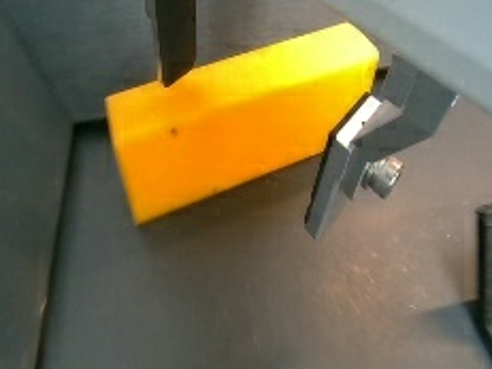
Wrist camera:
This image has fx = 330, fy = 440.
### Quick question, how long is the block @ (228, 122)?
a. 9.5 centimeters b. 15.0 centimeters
b

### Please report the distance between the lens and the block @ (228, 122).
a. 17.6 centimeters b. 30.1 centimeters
a

